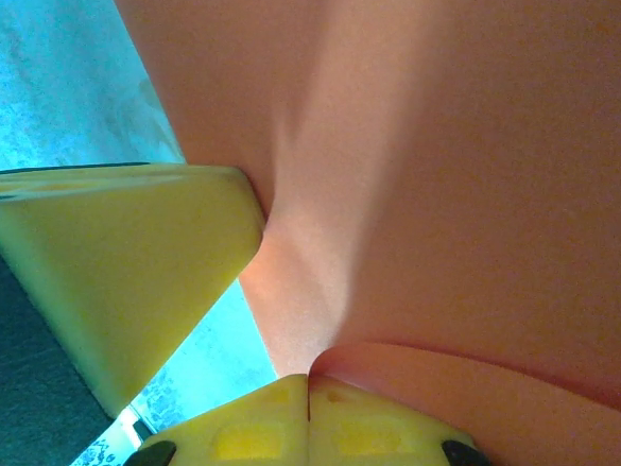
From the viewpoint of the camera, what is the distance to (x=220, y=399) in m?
0.18

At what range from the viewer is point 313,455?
60 millimetres

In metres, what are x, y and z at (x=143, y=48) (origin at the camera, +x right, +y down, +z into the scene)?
(-0.038, -0.042, 0.095)

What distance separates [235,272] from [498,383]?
0.05 metres

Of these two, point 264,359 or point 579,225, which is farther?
point 264,359

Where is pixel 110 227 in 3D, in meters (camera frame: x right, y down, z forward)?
(-0.029, -0.001, 0.060)

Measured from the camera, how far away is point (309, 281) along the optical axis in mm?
86

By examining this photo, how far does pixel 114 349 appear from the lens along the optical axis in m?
0.06

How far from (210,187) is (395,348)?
43 millimetres

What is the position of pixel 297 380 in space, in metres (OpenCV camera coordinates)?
(-0.003, 0.030, 0.085)

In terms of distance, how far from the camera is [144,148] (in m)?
0.12

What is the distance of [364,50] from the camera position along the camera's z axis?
0.177 feet

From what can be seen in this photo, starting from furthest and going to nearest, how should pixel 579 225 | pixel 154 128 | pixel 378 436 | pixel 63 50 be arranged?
pixel 63 50 → pixel 154 128 → pixel 378 436 → pixel 579 225

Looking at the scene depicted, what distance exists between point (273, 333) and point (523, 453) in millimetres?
63

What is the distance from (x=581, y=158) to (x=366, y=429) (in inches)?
2.07

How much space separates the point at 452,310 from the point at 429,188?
19 mm

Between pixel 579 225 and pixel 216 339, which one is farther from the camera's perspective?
pixel 216 339

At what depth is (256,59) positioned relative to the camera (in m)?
0.07

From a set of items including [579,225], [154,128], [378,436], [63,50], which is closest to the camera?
[579,225]

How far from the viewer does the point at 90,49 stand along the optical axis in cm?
12.0

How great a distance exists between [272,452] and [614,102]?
65 millimetres

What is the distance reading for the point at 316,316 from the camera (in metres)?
0.09
